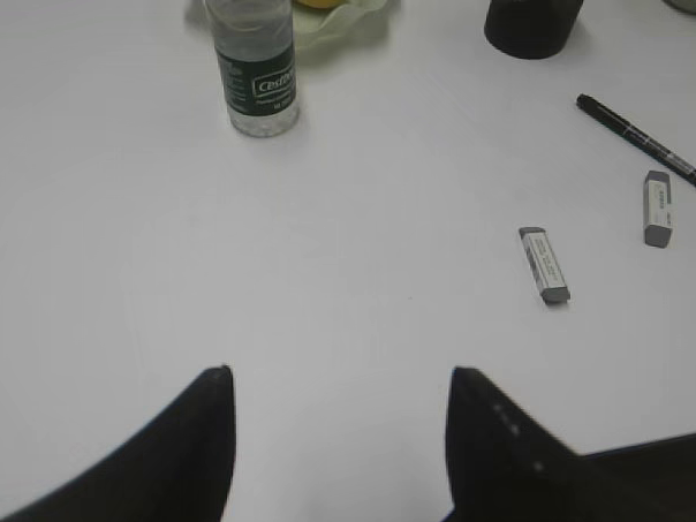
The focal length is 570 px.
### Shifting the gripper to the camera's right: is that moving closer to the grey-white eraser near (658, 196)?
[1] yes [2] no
[1] yes

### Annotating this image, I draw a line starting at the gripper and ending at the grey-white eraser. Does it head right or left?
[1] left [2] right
[2] right

